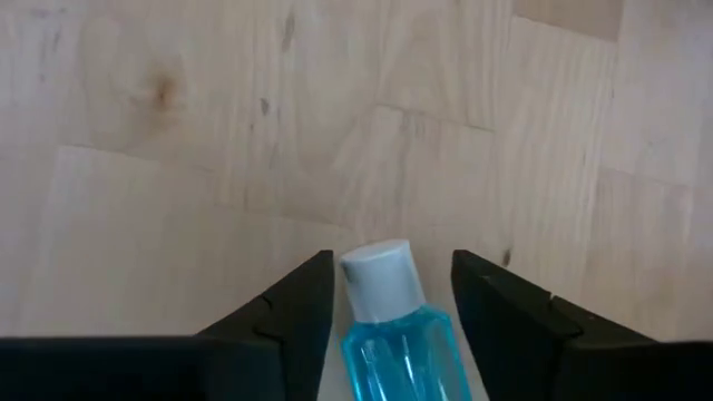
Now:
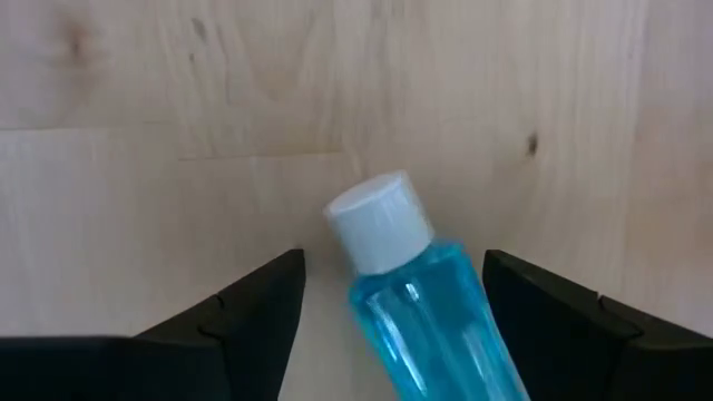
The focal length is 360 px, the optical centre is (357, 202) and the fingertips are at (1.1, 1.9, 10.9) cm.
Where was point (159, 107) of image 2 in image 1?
[213, 157]
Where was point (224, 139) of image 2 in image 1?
[257, 195]
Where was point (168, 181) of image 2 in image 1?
[201, 218]
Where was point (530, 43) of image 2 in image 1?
[513, 180]
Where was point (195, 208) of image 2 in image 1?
[217, 247]
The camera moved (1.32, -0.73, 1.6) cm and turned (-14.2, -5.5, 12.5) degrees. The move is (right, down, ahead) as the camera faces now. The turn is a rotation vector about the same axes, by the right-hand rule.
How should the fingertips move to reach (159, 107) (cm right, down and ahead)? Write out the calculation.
Same point in image 1: (213, 157)
Lens distortion: small
Corrected for the turn = (213, 157) rotated by (14.2, 5.5, -12.5) degrees = (229, 96)
Disparity in x = 229 - 159 = 70 px
Pixels from centre = 229 - 357 = -128 px
Depth = (focal length * move right - pixels from centre * move ahead) / disparity = (360 * 1.32 - (-128) * 1.6) / 70 = (475.2 - (-204.8)) / 70 = 680 / 70 = 9.7 cm
Right of the camera = (x - centre x) * depth / focal length = (159 - 357) * 9.7 / 360 = -5.3 cm
Down from the camera = (y - centre y) * depth / focal length = (107 - 202) * 9.7 / 360 = -2.6 cm
From the fingertips = (right, down, depth) - fingertips = (-5.3, -2.6, 9.7) - (1.1, 1.9, 10.9) = (-6.4, -4.5, -1.2) cm
Between the fingers? no
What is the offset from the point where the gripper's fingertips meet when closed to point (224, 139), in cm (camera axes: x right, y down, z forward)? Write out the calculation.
Same point in image 1: (257, 195)
Lens distortion: small
Corrected for the turn = (257, 195) rotated by (14.2, 5.5, -12.5) degrees = (282, 124)
Disparity in x = 282 - 224 = 58 px
Pixels from centre = 282 - 357 = -75 px
Depth = (focal length * move right - pixels from centre * move ahead) / disparity = (360 * 1.32 - (-75) * 1.6) / 58 = (475.2 - (-120)) / 58 = 595.2 / 58 = 10.3 cm
Right of the camera = (x - centre x) * depth / focal length = (224 - 357) * 10.3 / 360 = -3.8 cm
Down from the camera = (y - centre y) * depth / focal length = (139 - 202) * 10.3 / 360 = -1.8 cm
From the fingertips = (right, down, depth) - fingertips = (-3.8, -1.8, 10.3) - (1.1, 1.9, 10.9) = (-4.9, -3.7, -0.6) cm
Between the fingers? no
